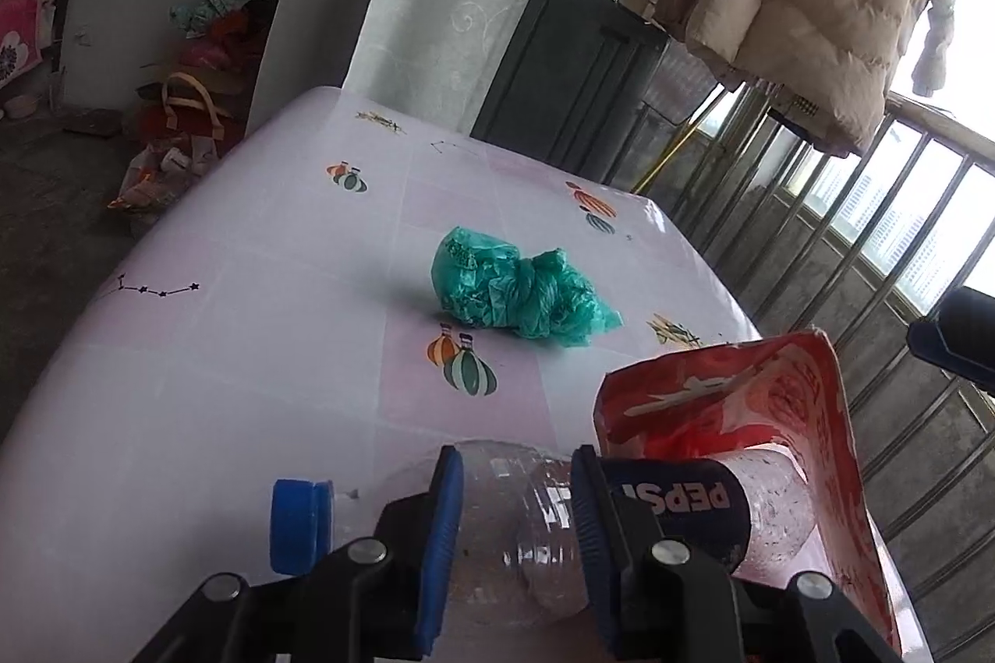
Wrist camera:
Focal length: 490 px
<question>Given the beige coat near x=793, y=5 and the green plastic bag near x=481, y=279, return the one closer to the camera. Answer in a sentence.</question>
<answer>Weighing the beige coat near x=793, y=5 against the green plastic bag near x=481, y=279 for camera distance, the nearer is the green plastic bag.</answer>
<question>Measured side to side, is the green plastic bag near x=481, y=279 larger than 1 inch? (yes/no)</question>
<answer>yes</answer>
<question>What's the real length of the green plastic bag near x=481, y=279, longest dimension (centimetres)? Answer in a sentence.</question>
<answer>Judging from the image, the green plastic bag near x=481, y=279 is about 11.2 centimetres long.</answer>
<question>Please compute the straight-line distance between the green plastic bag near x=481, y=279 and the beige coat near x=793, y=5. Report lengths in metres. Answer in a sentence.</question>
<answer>The Euclidean distance from the green plastic bag near x=481, y=279 to the beige coat near x=793, y=5 measures 0.879 metres.</answer>
